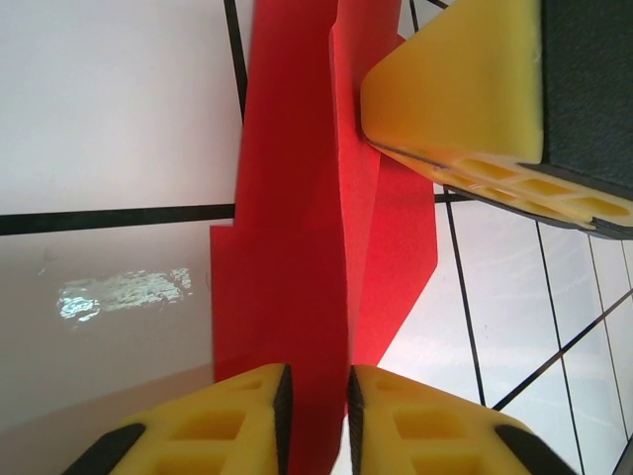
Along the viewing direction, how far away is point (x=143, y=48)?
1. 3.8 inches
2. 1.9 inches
1.
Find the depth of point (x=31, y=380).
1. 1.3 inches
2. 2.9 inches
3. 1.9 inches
2.
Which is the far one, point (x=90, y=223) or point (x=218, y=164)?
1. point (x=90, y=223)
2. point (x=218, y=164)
2.
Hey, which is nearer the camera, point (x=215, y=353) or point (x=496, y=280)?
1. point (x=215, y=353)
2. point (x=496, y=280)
1.
